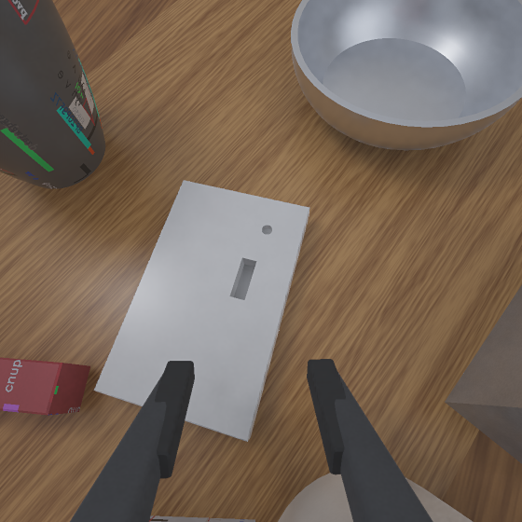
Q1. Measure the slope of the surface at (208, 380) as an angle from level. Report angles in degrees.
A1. 0°

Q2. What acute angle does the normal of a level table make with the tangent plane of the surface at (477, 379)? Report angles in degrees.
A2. 0°

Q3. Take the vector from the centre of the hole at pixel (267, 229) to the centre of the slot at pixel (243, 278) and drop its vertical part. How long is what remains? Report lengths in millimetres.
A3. 28 mm

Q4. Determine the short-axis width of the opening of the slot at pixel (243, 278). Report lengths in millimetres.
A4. 7 mm

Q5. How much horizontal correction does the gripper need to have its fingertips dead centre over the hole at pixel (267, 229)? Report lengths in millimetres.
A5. 69 mm

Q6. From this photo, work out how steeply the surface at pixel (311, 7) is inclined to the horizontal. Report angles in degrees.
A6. 85°

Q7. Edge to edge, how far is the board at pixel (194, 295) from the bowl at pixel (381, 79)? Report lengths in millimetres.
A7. 44 mm

